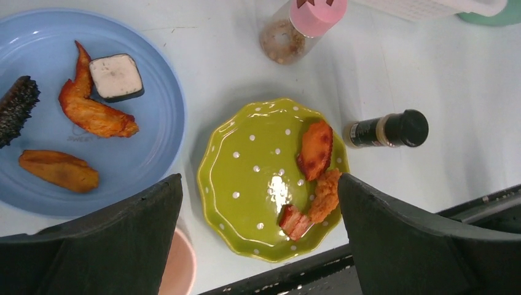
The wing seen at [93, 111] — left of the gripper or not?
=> yes
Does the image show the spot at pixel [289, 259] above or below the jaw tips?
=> In the image, the spot at pixel [289, 259] is below the jaw tips.
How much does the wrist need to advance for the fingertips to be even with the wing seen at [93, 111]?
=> Around 0.109 m forward.
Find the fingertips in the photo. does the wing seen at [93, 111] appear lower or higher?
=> In the photo, the wing seen at [93, 111] appears higher than the fingertips.
